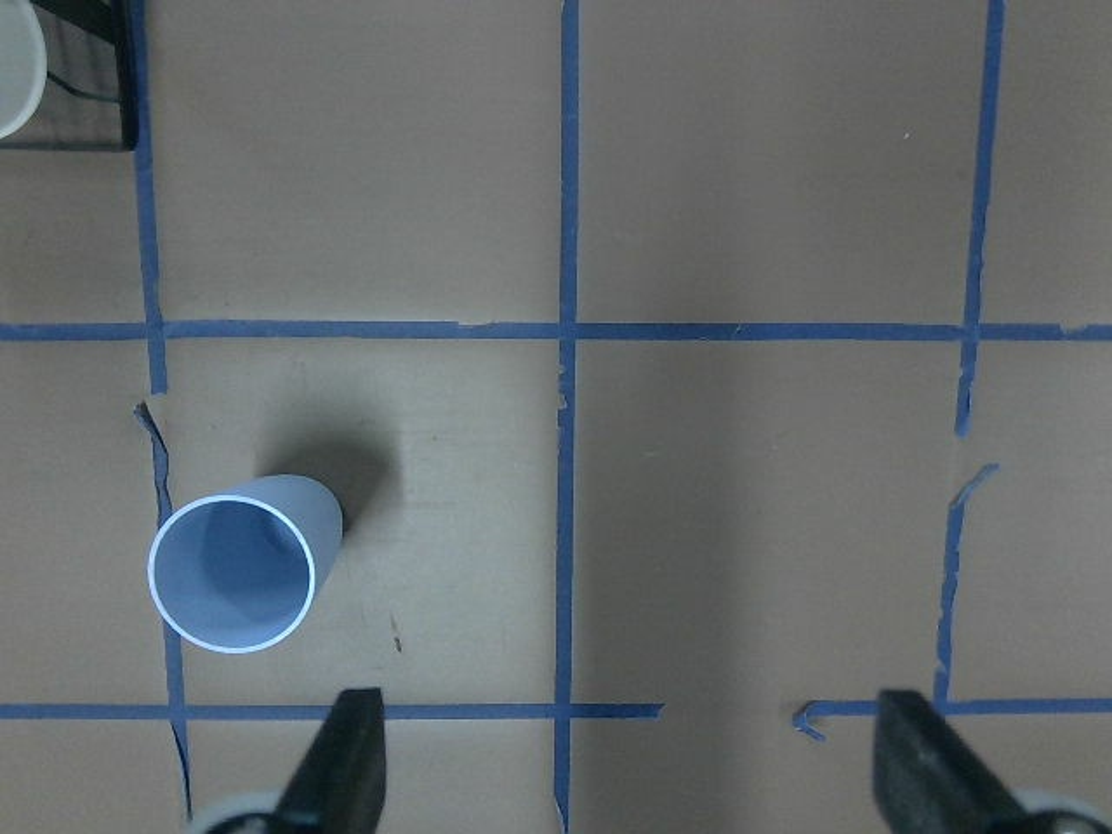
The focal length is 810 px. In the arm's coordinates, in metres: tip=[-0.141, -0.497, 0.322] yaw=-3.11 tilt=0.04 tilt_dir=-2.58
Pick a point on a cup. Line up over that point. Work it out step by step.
Cup: at (231, 575)
Going straight down, the gripper lands at: (568, 464)
Gap right in the picture ≈ -0.188 m
Gap up in the picture ≈ -0.051 m
Picture right, in the arm's axes = (cos(yaw), sin(yaw)) = (cos(-3.11), sin(-3.11)) = (-1.000, -0.032)
Picture up, in the arm's axes = (-sin(yaw), cos(yaw)) = (0.032, -1.000)
Move = gap right × picture right + gap up × picture up = -0.188 × (-1.000, -0.032) + (-0.051) × (0.032, -1.000) = (0.186, 0.057) m
Target = tip + move = (-0.141, -0.497) + (0.186, 0.057) = (0.045, -0.440) m
Length of the move = √(0.186² + 0.057²) = 0.195 m
Lined up before moving (within 0.02 m)? 0.195 ≥ 0.02, so no
